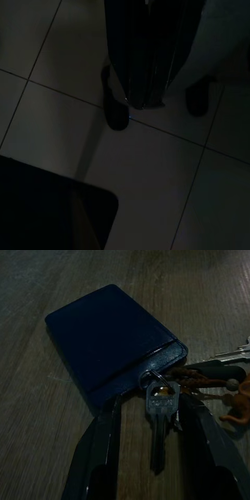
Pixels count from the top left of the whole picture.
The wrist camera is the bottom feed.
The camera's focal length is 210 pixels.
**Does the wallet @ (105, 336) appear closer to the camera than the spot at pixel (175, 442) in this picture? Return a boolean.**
false

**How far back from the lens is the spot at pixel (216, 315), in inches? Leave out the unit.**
6.1

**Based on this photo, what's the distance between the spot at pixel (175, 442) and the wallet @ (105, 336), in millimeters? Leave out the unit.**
90

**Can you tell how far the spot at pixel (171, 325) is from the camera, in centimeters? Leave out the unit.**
15.8

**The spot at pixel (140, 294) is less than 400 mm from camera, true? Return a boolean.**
true

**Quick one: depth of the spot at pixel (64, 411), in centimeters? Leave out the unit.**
13.4

